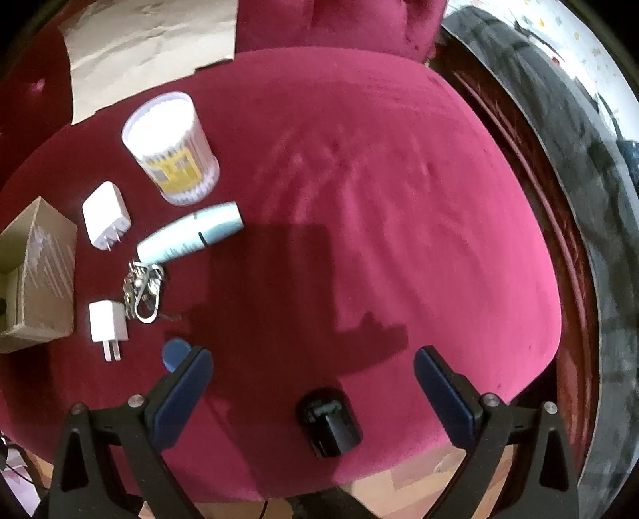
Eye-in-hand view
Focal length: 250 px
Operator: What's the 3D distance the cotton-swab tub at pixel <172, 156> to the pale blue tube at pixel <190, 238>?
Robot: 6 cm
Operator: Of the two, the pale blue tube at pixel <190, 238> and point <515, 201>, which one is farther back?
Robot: point <515, 201>
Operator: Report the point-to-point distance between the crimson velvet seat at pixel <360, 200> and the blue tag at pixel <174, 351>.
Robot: 19 cm
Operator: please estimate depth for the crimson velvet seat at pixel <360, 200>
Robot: 20 cm
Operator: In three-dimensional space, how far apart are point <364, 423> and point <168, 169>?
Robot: 23 cm
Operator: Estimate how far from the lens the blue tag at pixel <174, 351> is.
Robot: 15 cm
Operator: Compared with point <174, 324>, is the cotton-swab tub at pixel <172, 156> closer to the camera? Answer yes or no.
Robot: yes
